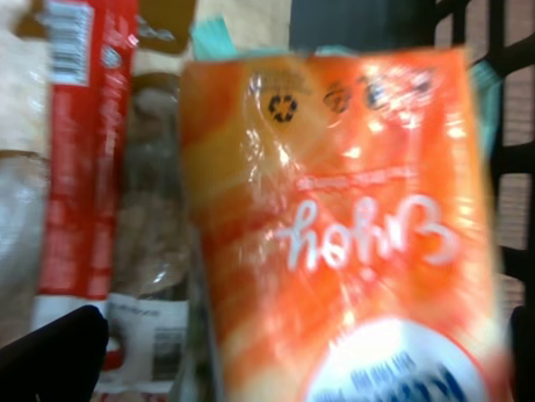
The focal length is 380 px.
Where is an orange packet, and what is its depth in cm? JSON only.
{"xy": [335, 173], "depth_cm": 6.4}
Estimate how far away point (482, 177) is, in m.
0.069
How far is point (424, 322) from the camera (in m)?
0.066
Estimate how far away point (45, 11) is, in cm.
14.7
